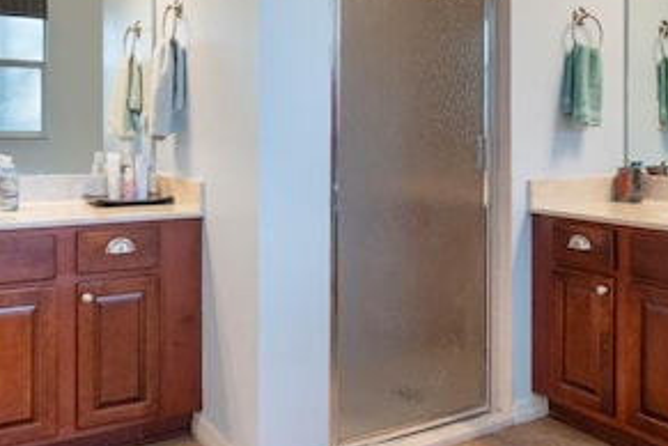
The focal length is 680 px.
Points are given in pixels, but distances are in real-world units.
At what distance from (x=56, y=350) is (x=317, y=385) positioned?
0.86 meters

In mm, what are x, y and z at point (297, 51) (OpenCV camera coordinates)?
(-111, -538, 2089)

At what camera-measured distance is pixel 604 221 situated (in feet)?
7.80

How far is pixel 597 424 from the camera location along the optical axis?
8.36 ft

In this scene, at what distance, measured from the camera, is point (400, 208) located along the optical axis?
2449mm

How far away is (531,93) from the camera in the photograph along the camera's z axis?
103 inches

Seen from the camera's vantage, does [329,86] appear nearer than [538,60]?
Yes

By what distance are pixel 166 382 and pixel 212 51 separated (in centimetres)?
116

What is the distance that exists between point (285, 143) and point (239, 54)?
325mm

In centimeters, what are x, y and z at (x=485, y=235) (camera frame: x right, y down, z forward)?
(60, 4, 267)

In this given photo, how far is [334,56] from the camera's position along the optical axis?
85.9 inches

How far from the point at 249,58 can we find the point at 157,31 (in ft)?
2.98

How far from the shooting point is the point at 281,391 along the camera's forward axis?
219 cm

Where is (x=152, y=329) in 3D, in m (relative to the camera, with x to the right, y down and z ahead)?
(-0.62, 0.36, 2.47)

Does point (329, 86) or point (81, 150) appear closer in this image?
point (329, 86)

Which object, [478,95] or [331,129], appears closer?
[331,129]

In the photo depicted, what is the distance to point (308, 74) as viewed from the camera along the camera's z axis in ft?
6.95

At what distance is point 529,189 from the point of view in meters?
2.66

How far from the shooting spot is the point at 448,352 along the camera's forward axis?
105 inches

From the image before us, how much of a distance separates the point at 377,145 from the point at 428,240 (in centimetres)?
43

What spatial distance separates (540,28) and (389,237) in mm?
1045
